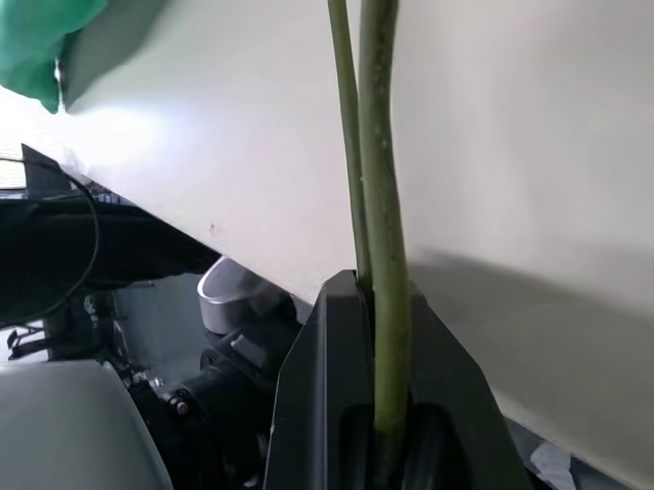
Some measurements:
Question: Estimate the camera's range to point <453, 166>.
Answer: 92 millimeters

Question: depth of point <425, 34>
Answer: 91 millimeters

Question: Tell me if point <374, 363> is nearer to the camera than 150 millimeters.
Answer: Yes

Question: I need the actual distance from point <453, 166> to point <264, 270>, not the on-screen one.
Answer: 76 millimeters

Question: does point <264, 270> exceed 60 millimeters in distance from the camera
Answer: Yes

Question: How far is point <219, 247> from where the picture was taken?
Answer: 165 millimeters

